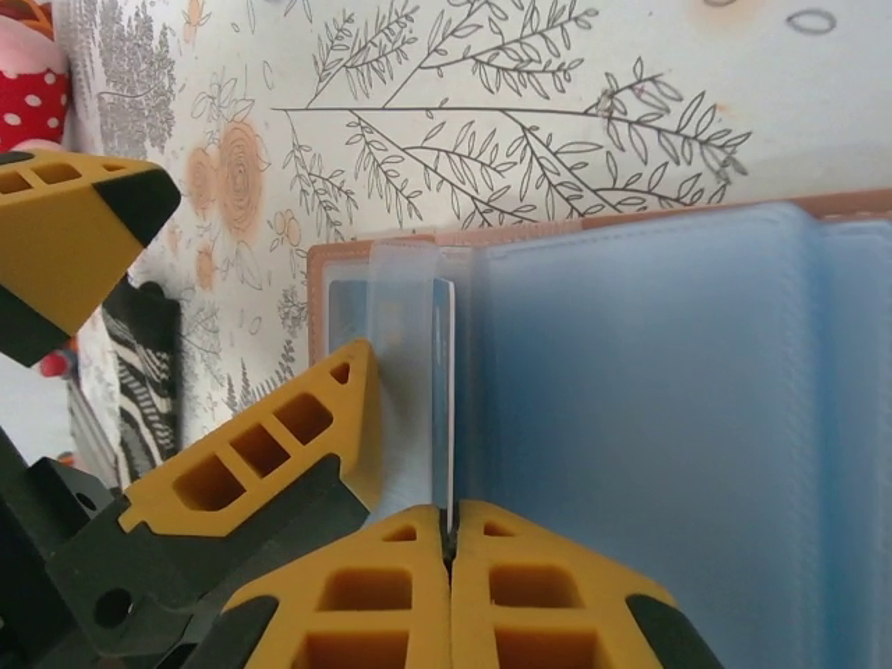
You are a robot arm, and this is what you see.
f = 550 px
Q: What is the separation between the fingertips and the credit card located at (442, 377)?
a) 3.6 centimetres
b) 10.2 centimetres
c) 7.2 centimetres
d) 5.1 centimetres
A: a) 3.6 centimetres
